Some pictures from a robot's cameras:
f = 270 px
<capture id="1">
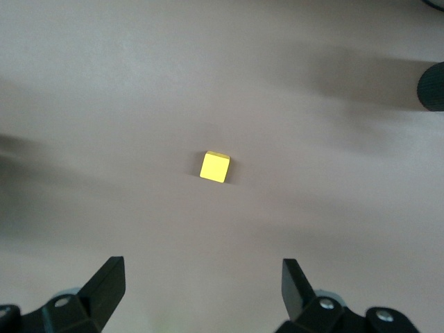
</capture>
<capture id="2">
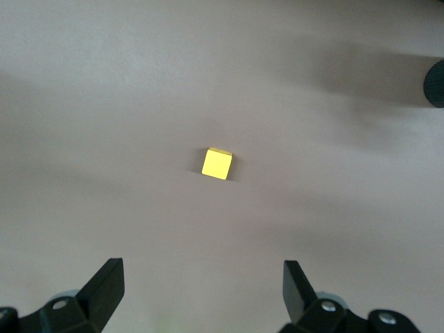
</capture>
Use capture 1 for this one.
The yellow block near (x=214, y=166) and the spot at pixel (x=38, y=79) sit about 0.420 m from each other.
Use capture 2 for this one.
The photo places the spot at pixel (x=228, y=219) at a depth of 0.608 m.
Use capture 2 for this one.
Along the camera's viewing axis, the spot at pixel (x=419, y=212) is 0.583 m out.
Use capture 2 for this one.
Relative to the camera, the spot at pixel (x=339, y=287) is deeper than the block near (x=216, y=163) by 0.091 m.
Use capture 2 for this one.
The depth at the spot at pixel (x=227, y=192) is 0.596 m.
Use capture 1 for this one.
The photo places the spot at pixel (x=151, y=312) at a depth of 0.660 m.
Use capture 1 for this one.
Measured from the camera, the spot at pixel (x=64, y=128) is 0.584 m away.
